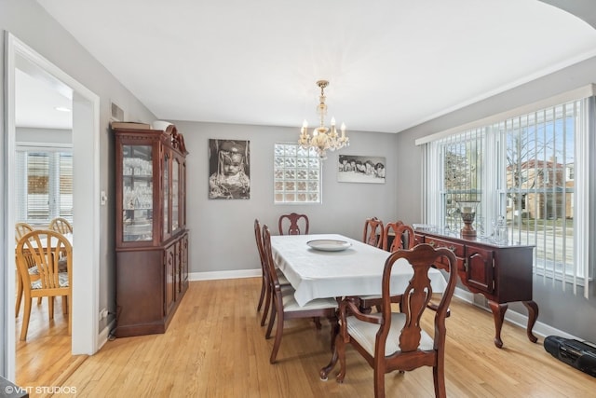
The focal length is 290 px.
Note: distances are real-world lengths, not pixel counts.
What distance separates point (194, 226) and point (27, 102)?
252 cm

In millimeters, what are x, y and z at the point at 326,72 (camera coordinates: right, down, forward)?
(259, -1156, 2621)

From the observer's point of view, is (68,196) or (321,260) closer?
(321,260)

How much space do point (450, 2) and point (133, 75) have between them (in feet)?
8.69

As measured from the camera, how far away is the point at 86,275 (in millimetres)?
2273

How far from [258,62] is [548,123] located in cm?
262

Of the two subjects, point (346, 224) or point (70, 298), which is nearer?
point (70, 298)

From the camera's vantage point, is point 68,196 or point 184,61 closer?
point 184,61

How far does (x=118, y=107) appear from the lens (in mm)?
2840

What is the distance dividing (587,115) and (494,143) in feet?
2.85

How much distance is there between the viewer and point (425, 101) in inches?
135

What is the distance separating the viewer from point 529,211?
272cm

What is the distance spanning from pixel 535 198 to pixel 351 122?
2548mm

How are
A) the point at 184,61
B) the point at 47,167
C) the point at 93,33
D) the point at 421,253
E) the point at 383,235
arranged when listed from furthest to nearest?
1. the point at 47,167
2. the point at 383,235
3. the point at 184,61
4. the point at 93,33
5. the point at 421,253

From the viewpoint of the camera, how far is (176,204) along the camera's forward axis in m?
3.55

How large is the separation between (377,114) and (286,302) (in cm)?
290

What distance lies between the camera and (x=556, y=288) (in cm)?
258

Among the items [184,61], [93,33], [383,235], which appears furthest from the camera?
[383,235]

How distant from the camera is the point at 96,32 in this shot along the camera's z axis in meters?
2.00

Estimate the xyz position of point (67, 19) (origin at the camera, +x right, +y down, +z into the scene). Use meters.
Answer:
(-1.49, -1.16, 1.85)

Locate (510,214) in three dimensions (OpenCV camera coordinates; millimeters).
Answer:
(2181, 162, 2943)

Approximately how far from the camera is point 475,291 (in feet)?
8.84

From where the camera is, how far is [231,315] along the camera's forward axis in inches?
123
